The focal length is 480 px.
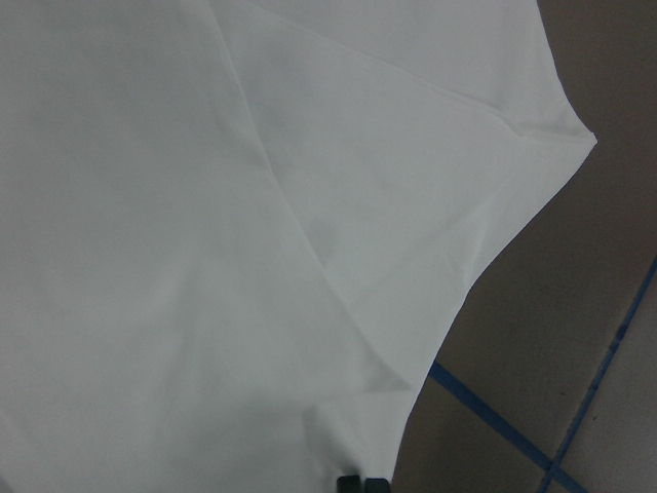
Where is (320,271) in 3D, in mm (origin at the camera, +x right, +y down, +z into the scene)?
(-4, 12, 251)

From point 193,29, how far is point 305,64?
5.6 cm

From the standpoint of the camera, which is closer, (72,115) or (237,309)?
(72,115)

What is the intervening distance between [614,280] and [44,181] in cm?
40.9

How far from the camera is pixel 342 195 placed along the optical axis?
0.26 m

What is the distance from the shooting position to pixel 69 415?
19.7cm

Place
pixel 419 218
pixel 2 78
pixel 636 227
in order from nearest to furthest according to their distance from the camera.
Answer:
pixel 2 78
pixel 419 218
pixel 636 227

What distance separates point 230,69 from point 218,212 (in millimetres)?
66

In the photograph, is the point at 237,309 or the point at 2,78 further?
the point at 237,309

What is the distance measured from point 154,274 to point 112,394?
0.178 ft

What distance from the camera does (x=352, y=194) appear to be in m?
0.26

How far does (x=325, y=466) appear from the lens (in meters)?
0.23

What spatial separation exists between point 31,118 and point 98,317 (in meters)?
0.08

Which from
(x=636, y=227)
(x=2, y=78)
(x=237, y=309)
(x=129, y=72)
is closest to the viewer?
(x=2, y=78)

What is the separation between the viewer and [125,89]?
198mm

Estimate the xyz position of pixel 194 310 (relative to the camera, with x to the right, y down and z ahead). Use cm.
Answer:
(-6.2, 2.8, 21.9)

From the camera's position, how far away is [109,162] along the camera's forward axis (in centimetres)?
19.7

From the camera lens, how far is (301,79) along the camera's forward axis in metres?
0.24

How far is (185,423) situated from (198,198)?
104mm

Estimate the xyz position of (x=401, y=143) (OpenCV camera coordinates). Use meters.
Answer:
(0.041, -0.060, 0.271)

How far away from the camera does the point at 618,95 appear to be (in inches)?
14.68

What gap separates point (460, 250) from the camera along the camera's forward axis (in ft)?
0.98

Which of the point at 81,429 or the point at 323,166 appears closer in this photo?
the point at 81,429
